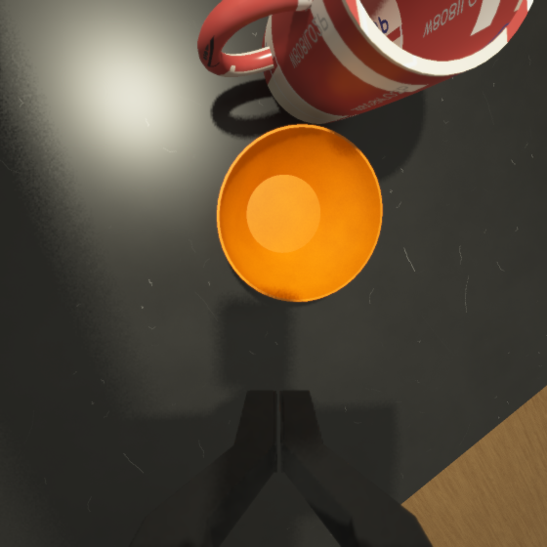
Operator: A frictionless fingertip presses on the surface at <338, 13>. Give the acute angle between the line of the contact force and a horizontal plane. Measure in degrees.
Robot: 0 degrees
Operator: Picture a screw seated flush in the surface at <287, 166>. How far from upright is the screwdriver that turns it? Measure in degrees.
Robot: 54 degrees
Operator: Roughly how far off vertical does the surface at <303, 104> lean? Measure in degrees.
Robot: 4 degrees
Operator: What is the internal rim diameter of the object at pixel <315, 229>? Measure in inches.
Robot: 3.5 inches
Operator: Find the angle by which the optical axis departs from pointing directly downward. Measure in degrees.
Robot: 19 degrees
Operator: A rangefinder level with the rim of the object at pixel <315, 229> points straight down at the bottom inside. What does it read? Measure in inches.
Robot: 1.5 inches
